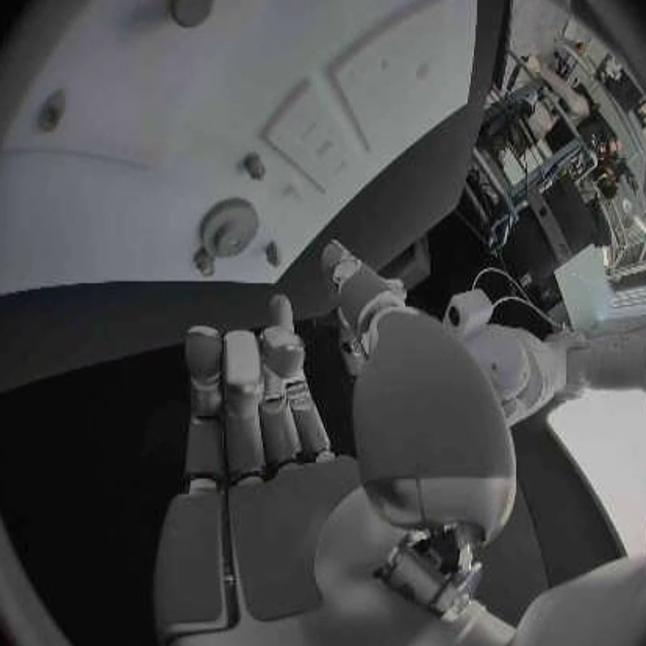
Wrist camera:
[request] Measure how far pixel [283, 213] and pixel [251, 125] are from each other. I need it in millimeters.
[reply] 108 millimeters
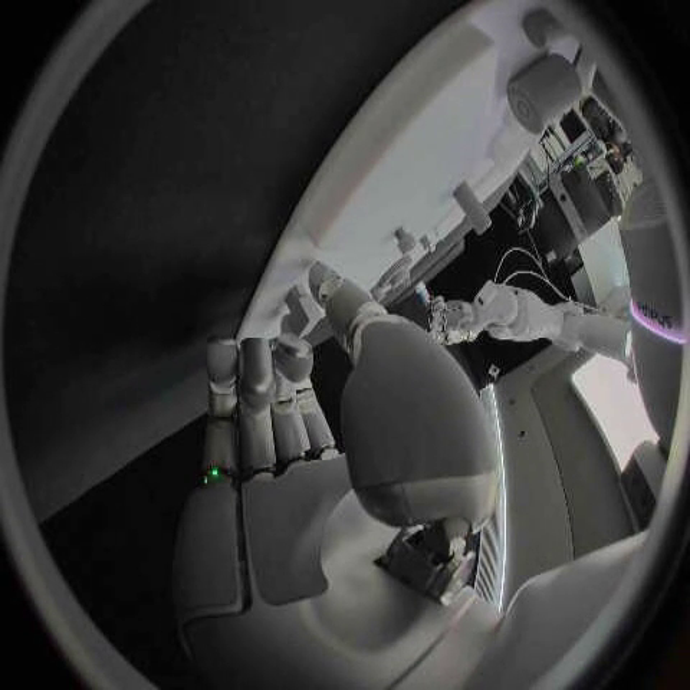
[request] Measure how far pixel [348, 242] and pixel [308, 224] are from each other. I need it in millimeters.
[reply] 27 millimeters
